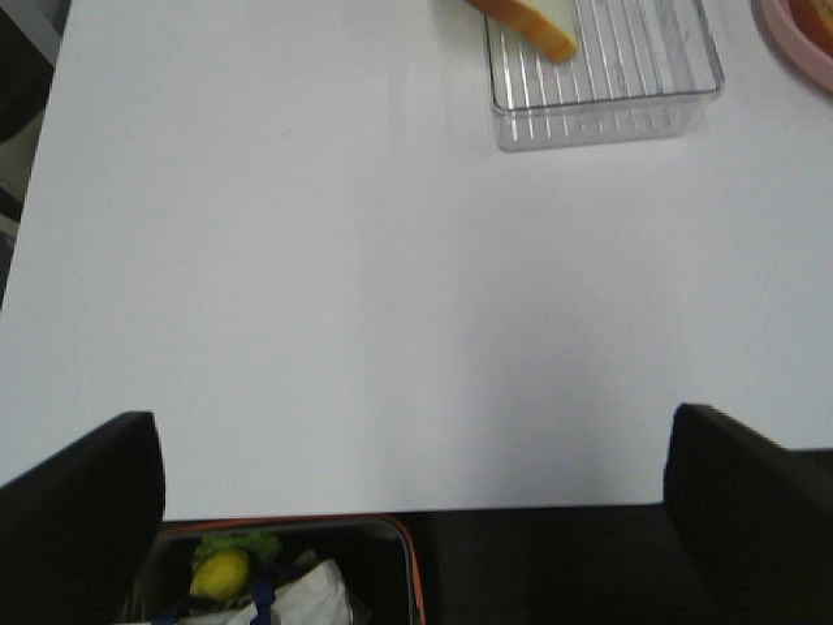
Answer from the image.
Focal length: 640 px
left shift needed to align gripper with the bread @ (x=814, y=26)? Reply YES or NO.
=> NO
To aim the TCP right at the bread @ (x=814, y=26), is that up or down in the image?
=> up
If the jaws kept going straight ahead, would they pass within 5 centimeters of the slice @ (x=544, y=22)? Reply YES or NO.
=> NO
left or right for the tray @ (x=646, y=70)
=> right
